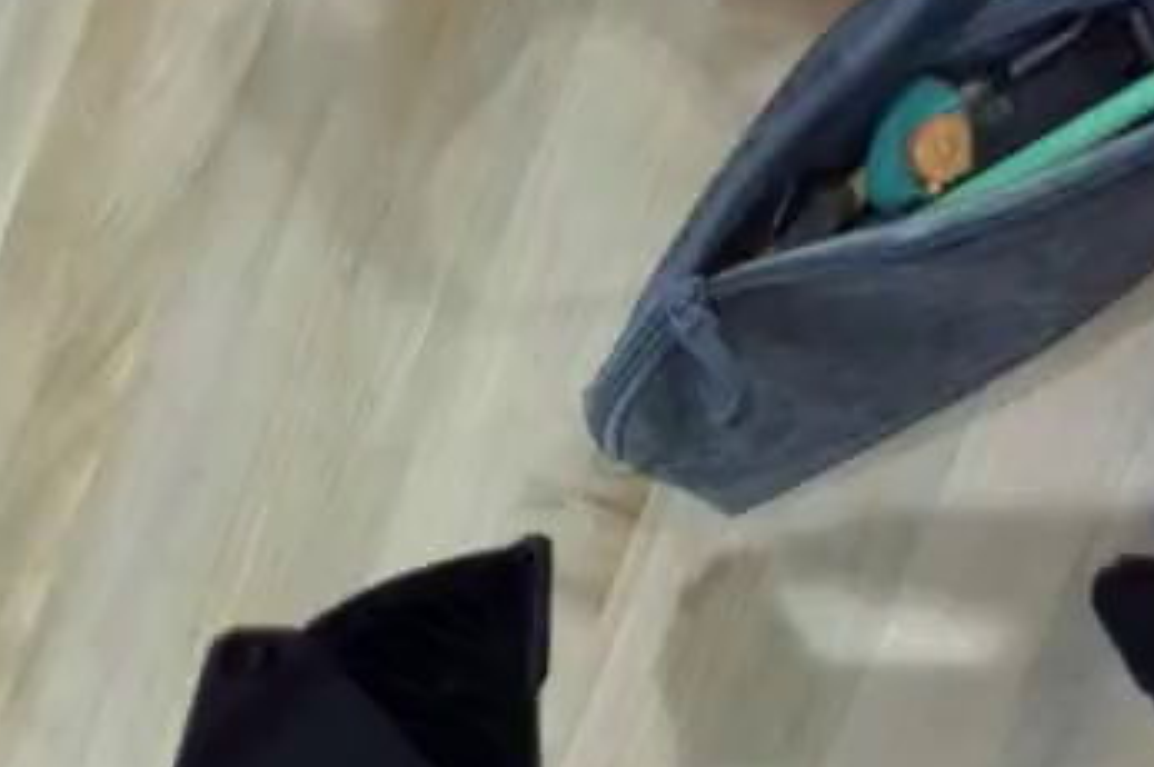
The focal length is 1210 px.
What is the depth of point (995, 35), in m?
0.367
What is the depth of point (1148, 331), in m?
0.383
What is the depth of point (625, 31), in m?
0.449
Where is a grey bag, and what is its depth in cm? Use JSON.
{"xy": [785, 355], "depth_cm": 35.2}
